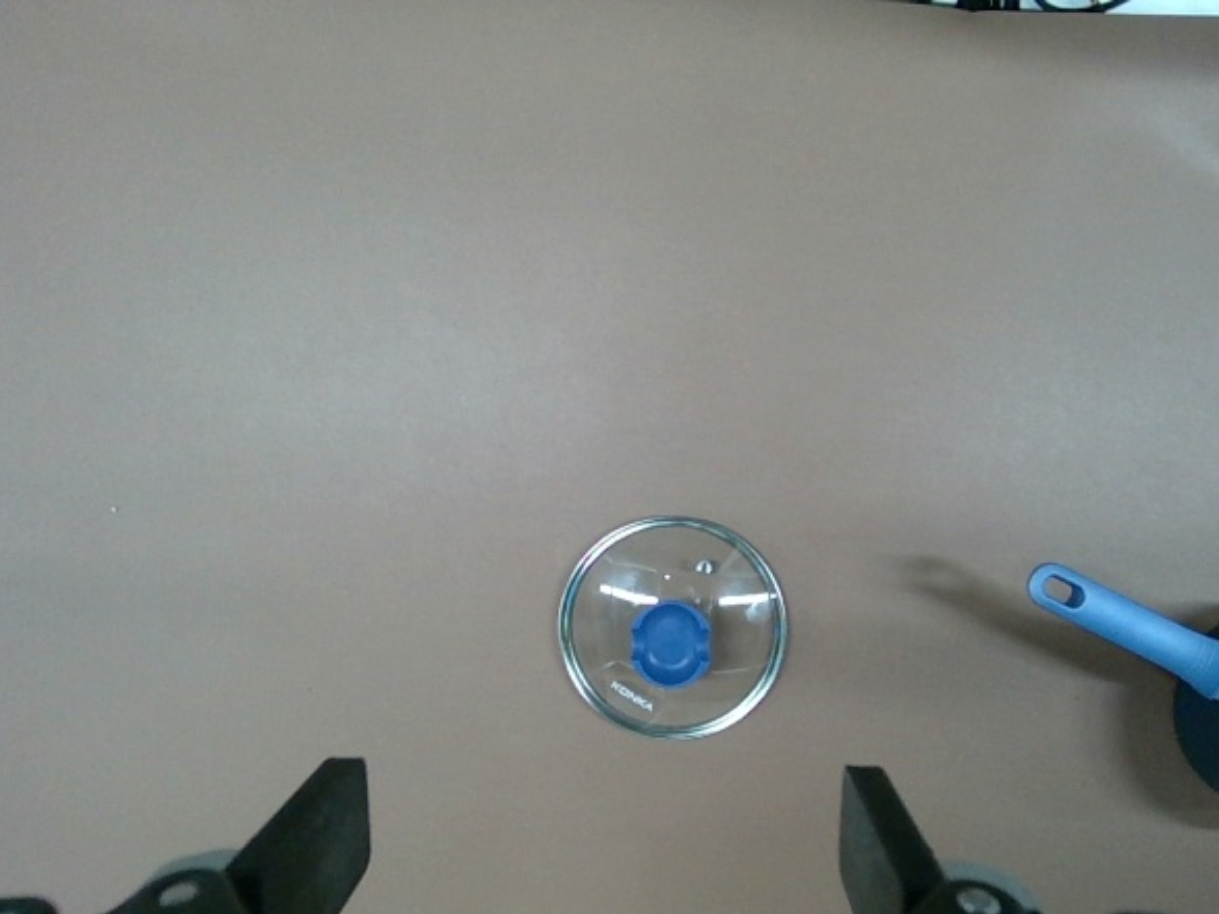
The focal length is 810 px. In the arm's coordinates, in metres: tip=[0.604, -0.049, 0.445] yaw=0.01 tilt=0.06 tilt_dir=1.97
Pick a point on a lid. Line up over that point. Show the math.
Lid: pixel (671, 617)
Going straight down, the gripper lands at: (659, 572)
Offset right in the picture ~ 0.009 m
Offset up in the picture ~ -0.027 m
Picture right, in the arm's axes = (cos(yaw), sin(yaw)) = (cos(0.01), sin(0.01)) = (1.000, 0.010)
Picture up, in the arm's axes = (-sin(yaw), cos(yaw)) = (-0.010, 1.000)
Move = offset right * picture right + offset up * picture up = 0.009 * (1.000, 0.010) + (-0.027) * (-0.010, 1.000) = (0.009, -0.027) m
Goal = tip + move = (0.604, -0.049) + (0.009, -0.027) = (0.613, -0.076) m
Length of the move = sqrt(0.009**2 + (-0.027)**2) = 0.028 m
Lined up before the move (within 0.02 m)? 0.028 >= 0.02, so no
